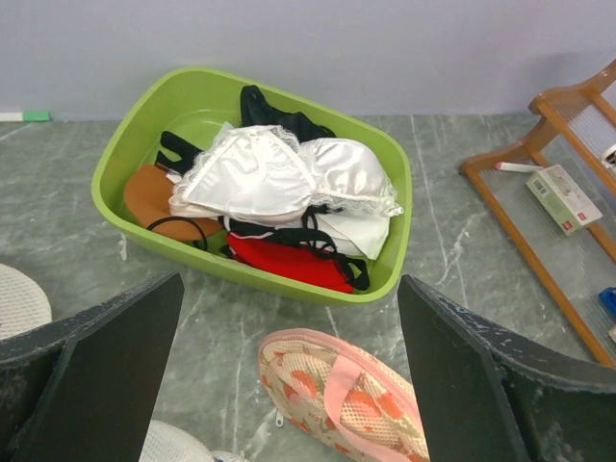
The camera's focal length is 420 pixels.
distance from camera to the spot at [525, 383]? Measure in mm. 64 mm
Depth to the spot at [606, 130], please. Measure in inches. 24.1 in
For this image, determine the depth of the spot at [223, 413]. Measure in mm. 420 mm
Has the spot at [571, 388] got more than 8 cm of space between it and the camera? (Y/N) N
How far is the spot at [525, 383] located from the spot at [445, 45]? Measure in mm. 689 mm
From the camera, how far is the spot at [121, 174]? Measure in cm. 47.4 cm
